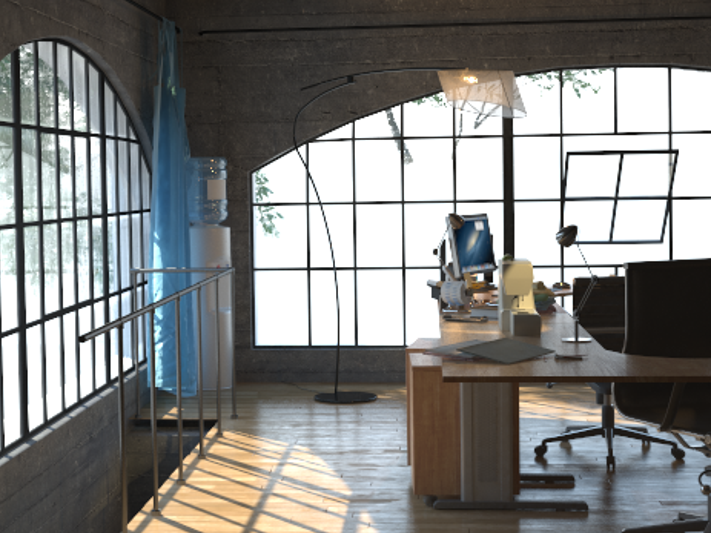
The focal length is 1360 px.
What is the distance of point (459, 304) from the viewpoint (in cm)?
588

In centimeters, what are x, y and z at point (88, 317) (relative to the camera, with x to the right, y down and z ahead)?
(-359, 68, 1807)

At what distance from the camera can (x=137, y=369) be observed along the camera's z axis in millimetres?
7536

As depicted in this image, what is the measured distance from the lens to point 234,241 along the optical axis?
348 inches

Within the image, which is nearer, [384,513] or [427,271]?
[384,513]

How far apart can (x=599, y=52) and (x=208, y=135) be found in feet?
8.38

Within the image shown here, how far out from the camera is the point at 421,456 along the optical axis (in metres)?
5.45

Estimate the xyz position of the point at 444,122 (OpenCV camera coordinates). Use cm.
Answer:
(153, -251, 2355)

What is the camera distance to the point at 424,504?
5512mm

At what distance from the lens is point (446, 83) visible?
22.4ft

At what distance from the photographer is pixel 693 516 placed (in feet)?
16.1

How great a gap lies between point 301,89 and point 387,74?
620 mm

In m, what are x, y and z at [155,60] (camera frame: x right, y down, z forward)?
(-1.25, -1.29, 8.41)

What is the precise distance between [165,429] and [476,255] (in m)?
2.06

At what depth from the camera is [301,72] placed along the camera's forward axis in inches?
344

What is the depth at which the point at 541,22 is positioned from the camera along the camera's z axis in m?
8.49

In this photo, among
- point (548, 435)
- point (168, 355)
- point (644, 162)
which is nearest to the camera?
point (548, 435)

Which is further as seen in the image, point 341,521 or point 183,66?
point 183,66

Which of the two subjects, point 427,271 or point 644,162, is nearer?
point 644,162

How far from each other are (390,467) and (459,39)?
3.44 m

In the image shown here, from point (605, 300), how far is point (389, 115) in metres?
25.7

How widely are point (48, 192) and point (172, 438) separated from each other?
1818cm

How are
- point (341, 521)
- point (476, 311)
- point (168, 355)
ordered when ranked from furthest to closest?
point (168, 355) > point (476, 311) > point (341, 521)
